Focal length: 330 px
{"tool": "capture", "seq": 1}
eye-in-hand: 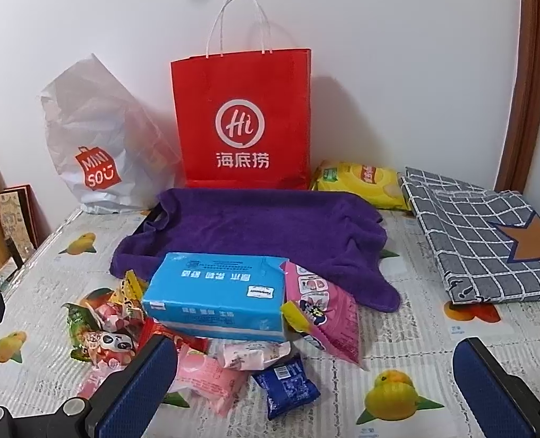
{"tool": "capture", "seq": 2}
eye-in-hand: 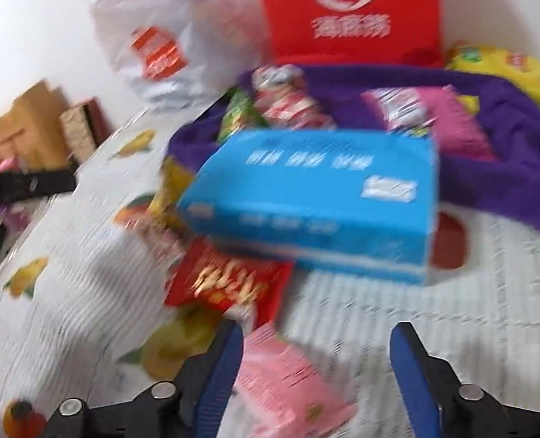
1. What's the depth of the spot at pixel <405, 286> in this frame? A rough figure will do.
18 centimetres
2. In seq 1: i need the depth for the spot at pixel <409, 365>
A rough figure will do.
29 centimetres
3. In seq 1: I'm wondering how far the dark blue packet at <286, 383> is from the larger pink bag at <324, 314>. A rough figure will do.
8 centimetres
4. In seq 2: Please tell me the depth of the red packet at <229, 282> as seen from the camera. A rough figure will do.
19 centimetres
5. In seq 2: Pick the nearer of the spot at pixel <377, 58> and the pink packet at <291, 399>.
the pink packet at <291, 399>
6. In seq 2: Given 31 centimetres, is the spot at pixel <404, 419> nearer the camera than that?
yes
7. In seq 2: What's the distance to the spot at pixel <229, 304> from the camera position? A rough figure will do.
18 centimetres
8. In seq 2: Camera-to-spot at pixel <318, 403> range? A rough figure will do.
13 centimetres
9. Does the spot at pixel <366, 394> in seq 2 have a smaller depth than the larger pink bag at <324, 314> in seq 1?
yes
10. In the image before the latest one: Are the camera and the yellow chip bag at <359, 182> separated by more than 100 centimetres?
no
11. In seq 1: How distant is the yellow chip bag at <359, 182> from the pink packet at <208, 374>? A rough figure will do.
42 centimetres
